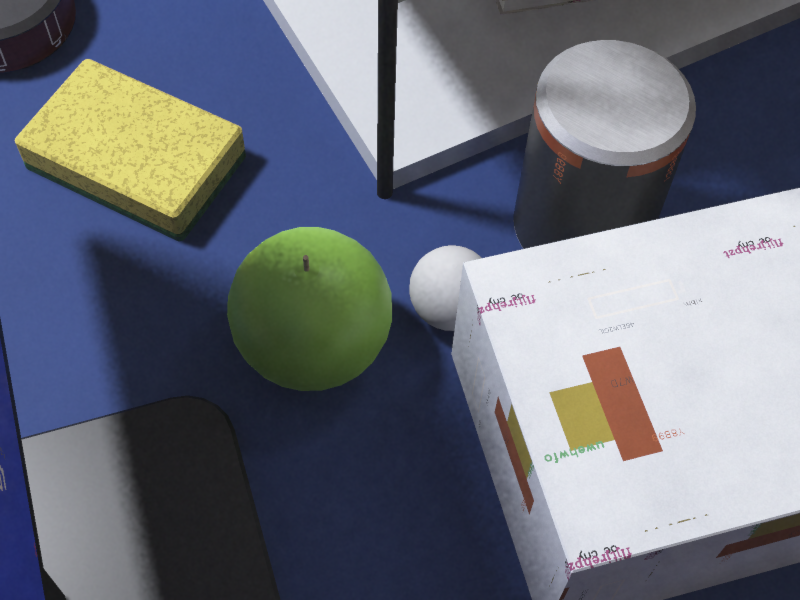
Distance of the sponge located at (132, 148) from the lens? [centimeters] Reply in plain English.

About 63.2 cm.

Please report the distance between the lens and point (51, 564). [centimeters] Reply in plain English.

Close to 53.5 cm.

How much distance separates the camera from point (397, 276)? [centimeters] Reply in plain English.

Around 62.6 cm.

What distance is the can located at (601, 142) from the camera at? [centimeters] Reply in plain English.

It's about 53.4 cm away.

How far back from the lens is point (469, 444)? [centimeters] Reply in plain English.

It's roughly 57.9 cm from the lens.

